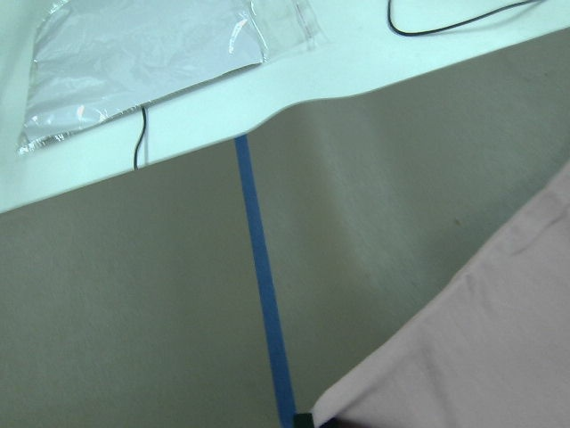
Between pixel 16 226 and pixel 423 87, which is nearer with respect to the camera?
pixel 423 87

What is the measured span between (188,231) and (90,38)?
0.48m

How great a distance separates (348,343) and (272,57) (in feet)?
1.28

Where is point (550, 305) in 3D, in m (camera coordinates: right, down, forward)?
(0.136, 0.046, 0.212)

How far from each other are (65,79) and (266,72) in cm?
30.5

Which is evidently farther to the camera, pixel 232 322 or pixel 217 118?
pixel 217 118

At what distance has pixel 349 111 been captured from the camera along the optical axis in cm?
30.5

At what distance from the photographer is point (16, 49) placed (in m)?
0.67

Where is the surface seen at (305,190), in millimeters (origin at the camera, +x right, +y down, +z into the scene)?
(14, -18, 282)

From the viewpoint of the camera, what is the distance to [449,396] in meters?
0.20

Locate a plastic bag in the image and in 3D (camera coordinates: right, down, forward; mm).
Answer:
(150, 54), at (-183, -220, 563)

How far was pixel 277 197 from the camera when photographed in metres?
0.29

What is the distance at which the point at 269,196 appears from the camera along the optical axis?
288mm

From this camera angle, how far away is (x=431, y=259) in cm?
23.9

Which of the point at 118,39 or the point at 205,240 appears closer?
the point at 205,240

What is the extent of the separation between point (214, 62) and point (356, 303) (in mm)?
402

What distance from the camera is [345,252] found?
0.25 meters

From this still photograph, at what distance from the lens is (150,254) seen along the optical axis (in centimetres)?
29.1
